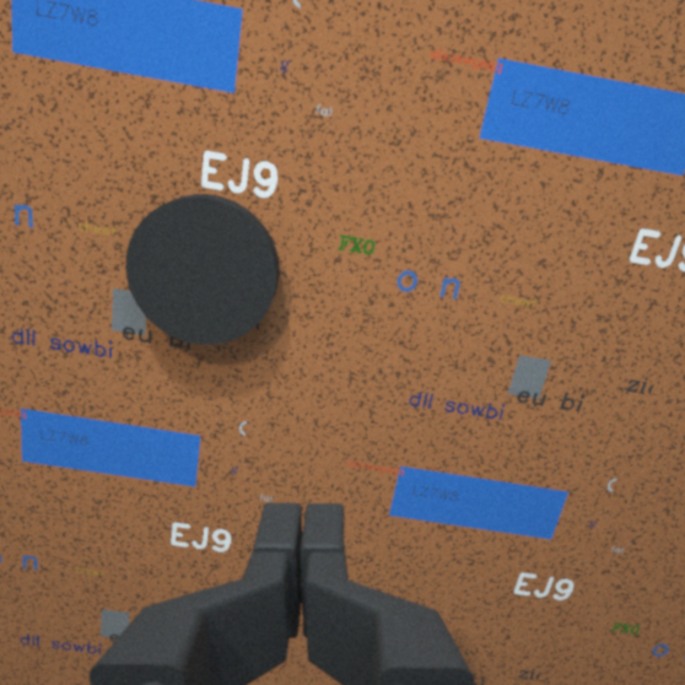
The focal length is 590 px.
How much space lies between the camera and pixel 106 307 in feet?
0.782

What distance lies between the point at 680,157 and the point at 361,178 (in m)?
0.118

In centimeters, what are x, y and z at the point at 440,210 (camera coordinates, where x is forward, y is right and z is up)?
(22.4, 3.7, 5.0)

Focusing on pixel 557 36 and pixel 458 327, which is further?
pixel 458 327

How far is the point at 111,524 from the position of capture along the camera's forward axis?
27.6cm

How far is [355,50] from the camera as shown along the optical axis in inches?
8.07

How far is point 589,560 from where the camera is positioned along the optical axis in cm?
28.1

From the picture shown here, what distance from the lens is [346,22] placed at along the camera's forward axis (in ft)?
0.662

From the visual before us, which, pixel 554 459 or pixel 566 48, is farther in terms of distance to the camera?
pixel 554 459

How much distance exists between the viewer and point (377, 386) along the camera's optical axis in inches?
9.83

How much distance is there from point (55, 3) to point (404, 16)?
0.391 ft

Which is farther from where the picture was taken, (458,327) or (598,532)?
(598,532)

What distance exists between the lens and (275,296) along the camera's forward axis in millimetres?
236

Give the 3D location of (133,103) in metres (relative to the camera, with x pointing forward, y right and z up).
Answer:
(0.211, -0.075, 0.086)

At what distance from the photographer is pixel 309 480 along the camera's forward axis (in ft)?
0.874

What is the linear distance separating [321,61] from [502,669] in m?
0.301

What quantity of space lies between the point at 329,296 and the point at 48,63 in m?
0.130
